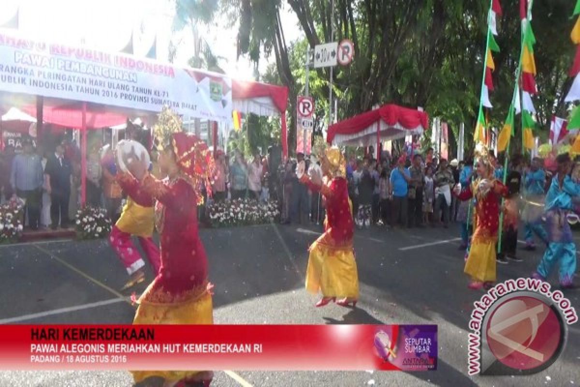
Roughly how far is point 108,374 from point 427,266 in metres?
5.25

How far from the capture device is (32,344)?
9.21ft

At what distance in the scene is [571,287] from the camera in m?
6.24

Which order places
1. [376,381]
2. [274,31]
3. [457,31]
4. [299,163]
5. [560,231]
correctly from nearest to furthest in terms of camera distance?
[376,381]
[299,163]
[560,231]
[274,31]
[457,31]

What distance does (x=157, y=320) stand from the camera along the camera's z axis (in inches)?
120

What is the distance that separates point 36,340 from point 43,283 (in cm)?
355

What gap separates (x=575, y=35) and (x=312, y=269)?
4.74 metres

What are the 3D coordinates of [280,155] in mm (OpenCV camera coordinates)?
(-247, -1007, 13000)

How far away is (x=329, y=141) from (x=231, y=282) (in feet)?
30.0

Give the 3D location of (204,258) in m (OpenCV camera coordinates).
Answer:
(-0.57, 0.44, 3.32)

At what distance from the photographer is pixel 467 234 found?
8.60 metres

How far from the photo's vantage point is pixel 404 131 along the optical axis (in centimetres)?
1537

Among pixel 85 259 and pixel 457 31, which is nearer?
pixel 85 259

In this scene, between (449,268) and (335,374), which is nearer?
(335,374)

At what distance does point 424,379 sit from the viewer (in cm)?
357

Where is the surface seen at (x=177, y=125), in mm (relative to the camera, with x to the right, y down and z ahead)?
(-740, -447, 3264)

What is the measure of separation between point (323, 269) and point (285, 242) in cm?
435

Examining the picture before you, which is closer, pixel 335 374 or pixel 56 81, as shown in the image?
pixel 335 374

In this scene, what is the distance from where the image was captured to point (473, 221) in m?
6.68

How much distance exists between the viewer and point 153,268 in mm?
5754

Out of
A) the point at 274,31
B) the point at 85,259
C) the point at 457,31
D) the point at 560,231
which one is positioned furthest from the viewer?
the point at 457,31

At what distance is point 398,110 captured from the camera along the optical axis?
1336cm

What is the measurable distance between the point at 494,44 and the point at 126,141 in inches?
298
